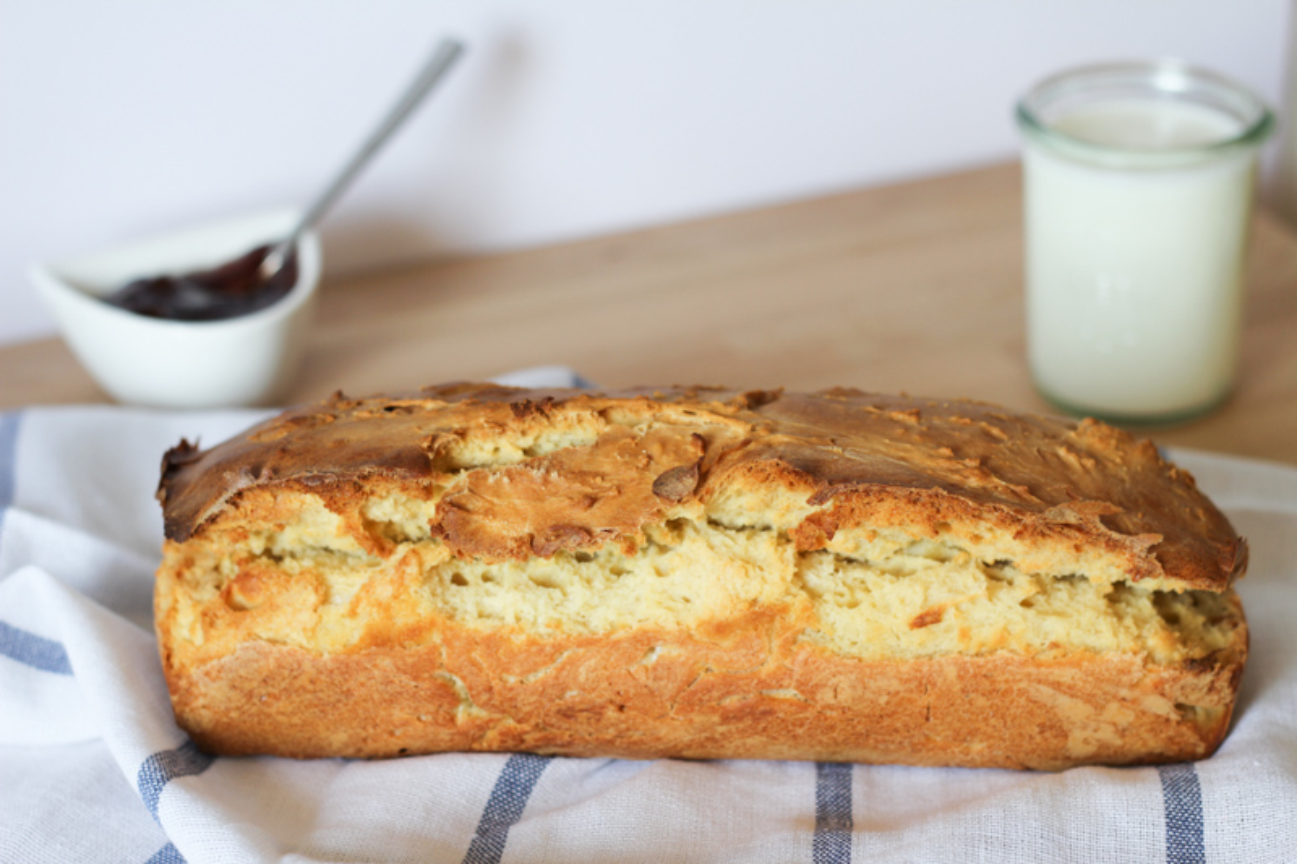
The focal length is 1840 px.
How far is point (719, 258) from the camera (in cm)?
66.6
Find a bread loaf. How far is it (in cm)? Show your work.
Location: (699, 579)
Edges: (164, 571), (1234, 595)
Span in the image = √((1234 − 164)² + (595 − 571)²) = 1070 px
Physical span ≈ 25.6 cm
Depth = focal length × physical span ÷ span in the image = 1840 × 25.6 ÷ 1070 = 44.0 cm
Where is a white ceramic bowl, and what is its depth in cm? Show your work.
Location: (184, 346)
Edges: (54, 313), (307, 320)
Span in the image = √((307 − 54)² + (320 − 313)²) = 253 px
Physical span ≈ 7.9 cm
Depth = focal length × physical span ÷ span in the image = 1840 × 7.9 ÷ 253 = 57.5 cm
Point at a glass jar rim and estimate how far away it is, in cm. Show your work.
Location: (1145, 85)
Edges: (1018, 107), (1271, 114)
Span in the image = √((1271 − 1018)² + (114 − 107)²) = 253 px
Physical span ≈ 7.5 cm
Depth = focal length × physical span ÷ span in the image = 1840 × 7.5 ÷ 253 = 54.5 cm
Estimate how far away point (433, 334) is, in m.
0.63
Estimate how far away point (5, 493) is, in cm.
52.8
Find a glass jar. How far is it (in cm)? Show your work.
Location: (1137, 235)
Edges: (1127, 420), (1147, 64)
Span in the image = √((1147 − 1127)² + (420 − 64)²) = 357 px
Physical span ≈ 10.5 cm
Depth = focal length × physical span ÷ span in the image = 1840 × 10.5 ÷ 357 = 54.1 cm
